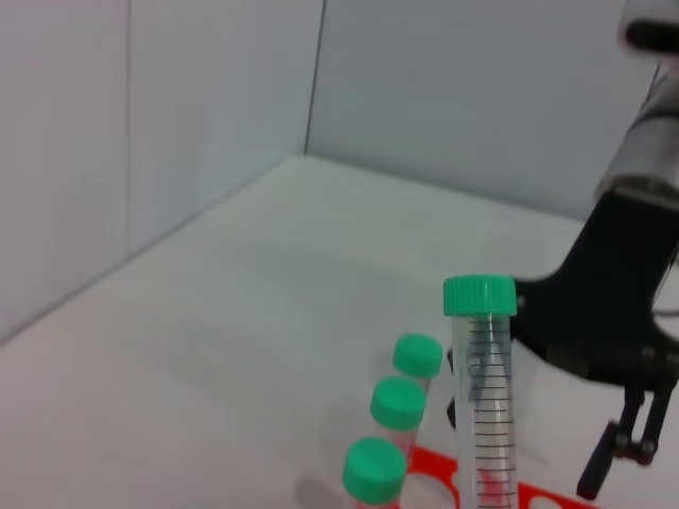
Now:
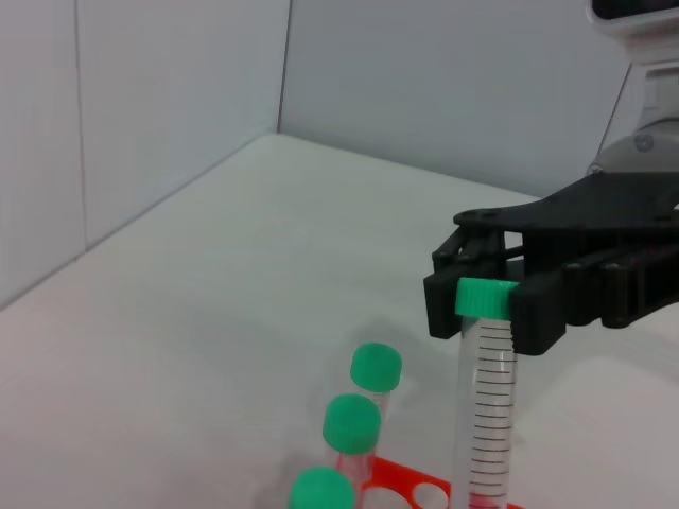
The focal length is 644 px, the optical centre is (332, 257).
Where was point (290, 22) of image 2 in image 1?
[317, 49]
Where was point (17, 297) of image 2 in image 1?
[65, 303]
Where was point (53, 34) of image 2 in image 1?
[107, 54]
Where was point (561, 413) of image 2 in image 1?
[591, 416]
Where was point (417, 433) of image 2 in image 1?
[450, 432]
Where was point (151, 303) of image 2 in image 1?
[191, 310]
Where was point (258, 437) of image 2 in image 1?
[297, 433]
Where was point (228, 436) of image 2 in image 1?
[269, 432]
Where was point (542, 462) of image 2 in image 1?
[573, 462]
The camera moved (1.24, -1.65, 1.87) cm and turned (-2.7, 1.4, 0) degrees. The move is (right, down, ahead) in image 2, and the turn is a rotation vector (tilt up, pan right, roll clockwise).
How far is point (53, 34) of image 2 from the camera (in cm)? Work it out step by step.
Match in image 1: (107, 54)
Lens distortion: small
Without the rotation = (107, 54) rotated by (2.7, -1.4, 0) degrees = (85, 18)
Disparity in x = 85 - 53 = 32 px
Pixels from centre = 85 - 332 = -247 px
Depth = (focal length * move right - pixels from centre * move ahead) / disparity = (644 * 1.24 - (-247) * 1.87) / 32 = (798.56 - (-461.89)) / 32 = 1260.45 / 32 = 39.4 cm
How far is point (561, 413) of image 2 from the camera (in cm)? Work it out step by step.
Match in image 1: (591, 416)
Lens distortion: small
Without the rotation = (591, 416) rotated by (2.7, -1.4, 0) degrees = (570, 383)
Disparity in y = 383 - 413 = -30 px
Pixels from centre = 383 - 257 = 126 px
Depth = (focal length * move down - pixels from centre * move ahead) / disparity = (644 * (-1.65) - 126 * 1.87) / (-30) = (-1062.6 - 235.62) / (-30) = -1298.22 / (-30) = 43.3 cm
